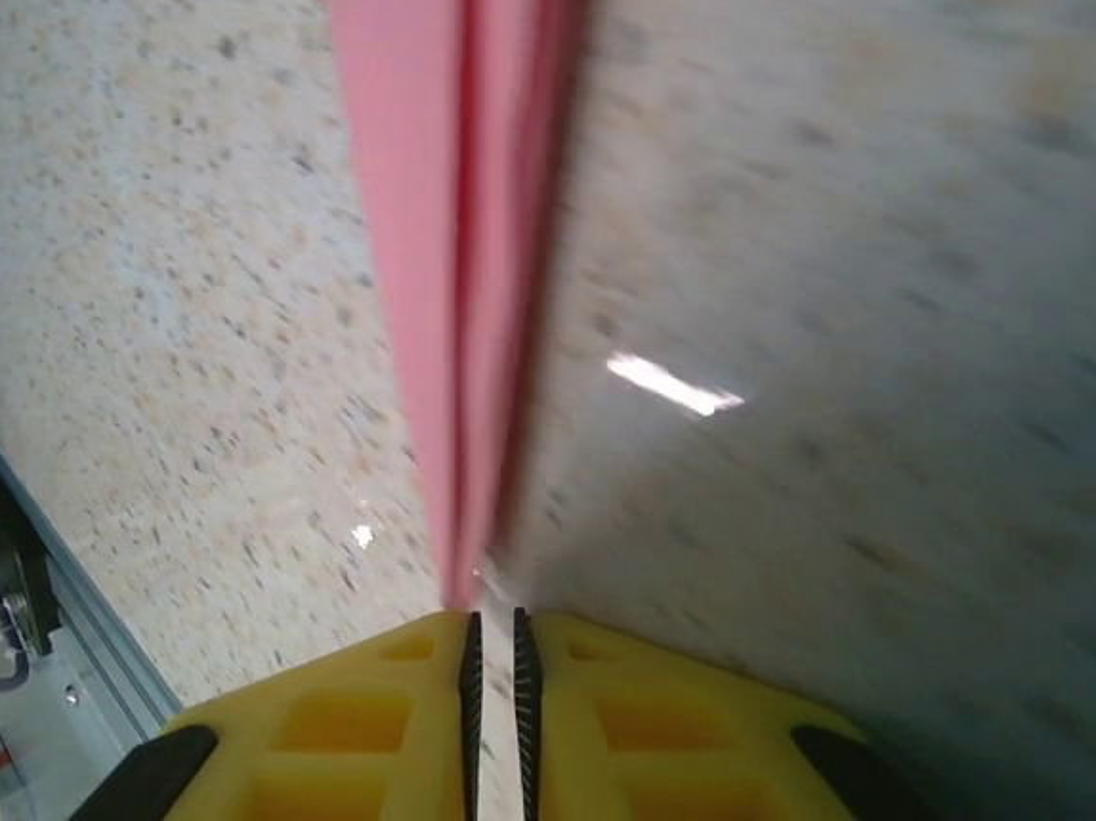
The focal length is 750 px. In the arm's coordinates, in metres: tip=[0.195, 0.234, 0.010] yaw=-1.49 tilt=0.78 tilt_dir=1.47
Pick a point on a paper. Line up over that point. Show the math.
Paper: at (449, 191)
Where the gripper would land: (525, 629)
Error right in the picture ≈ -0.008 m
Error up in the picture ≈ 0.056 m
Picture right, in the arm's axes = (cos(yaw), sin(yaw)) = (cos(-1.49), sin(-1.49)) = (0.081, -0.997)
Picture up, in the arm's axes = (-sin(yaw), cos(yaw)) = (0.997, 0.081)
Move = error right × picture right + error up × picture up = -0.008 × (0.081, -0.997) + 0.056 × (0.997, 0.081) = (0.055, 0.013) m
Goal = tip + move = (0.195, 0.234) + (0.055, 0.013) = (0.250, 0.247) m
Length of the move = √(0.055² + 0.013²) = 0.057 m
Lined up already (within 0.02 m)? 0.057 ≥ 0.02, so no
